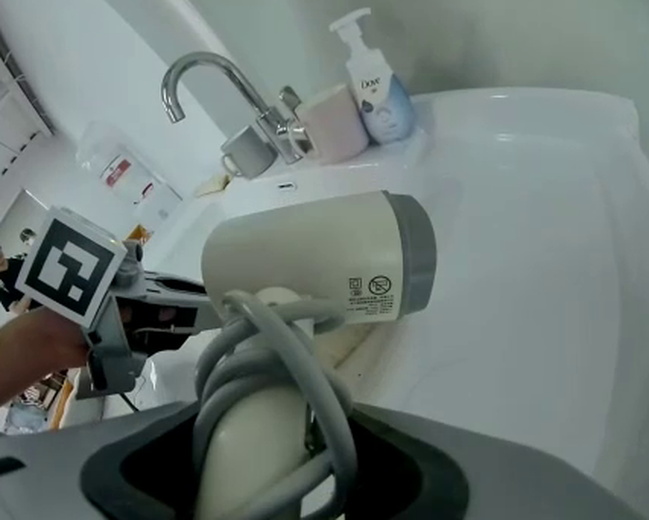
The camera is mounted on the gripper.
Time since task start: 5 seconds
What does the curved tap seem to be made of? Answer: Shiny metal, likely chrome-plated
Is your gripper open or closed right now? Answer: It looks partly open, with a handle and looped cord between its sides.
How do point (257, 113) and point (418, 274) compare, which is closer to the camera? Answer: point (418, 274)
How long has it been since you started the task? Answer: It has been 5 seconds since I started the task.
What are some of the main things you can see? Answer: Hair dryer, sink, cups, pump bottle
